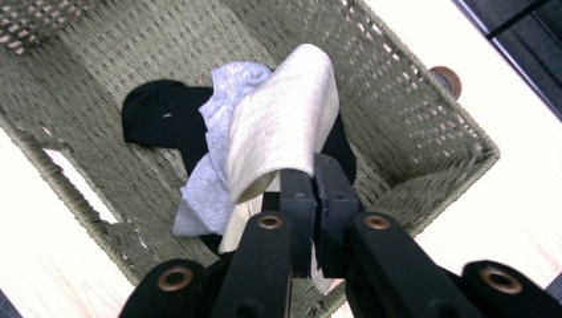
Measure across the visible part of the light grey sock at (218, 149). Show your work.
True span ≈ 18.4 cm
Edge pixels: (195, 234), (243, 62)
Apparent span = sqrt((243 - 195)^2 + (234 - 62)^2) = 179 px
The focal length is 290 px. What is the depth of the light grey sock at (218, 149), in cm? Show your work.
Distance from the camera = focal length * true span / apparent span = 290 * 18.4 / 179 = 29.8 cm
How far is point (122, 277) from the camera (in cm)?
30.3
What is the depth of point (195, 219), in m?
0.286
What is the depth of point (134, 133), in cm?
29.6
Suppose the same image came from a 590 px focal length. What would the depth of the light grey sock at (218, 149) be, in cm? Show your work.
Distance from the camera = focal length * true span / apparent span = 590 * 18.4 / 179 = 60.6 cm
